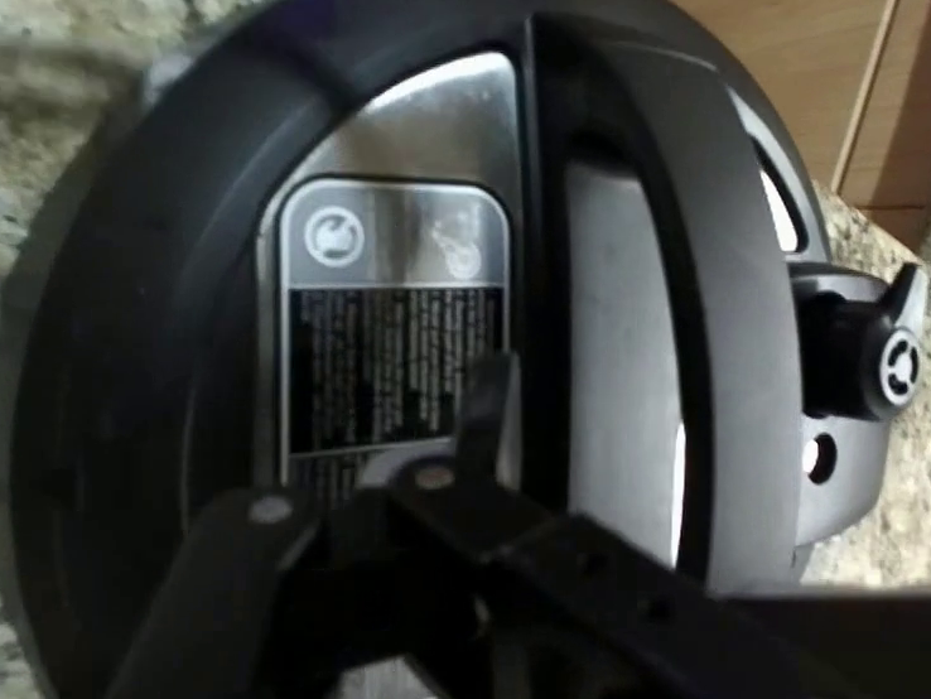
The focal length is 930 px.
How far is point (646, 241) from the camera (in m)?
0.197
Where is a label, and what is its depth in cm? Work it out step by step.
Pixel: (391, 264)
Endpoints: (394, 182), (394, 446)
Size in the image = 446 - 182 = 264 px
Real size ≈ 5.1 cm
Depth = focal length × real size / size in the image = 930 × 5.1 / 264 = 18.0 cm
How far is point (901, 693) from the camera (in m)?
0.083
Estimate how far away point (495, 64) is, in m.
0.193
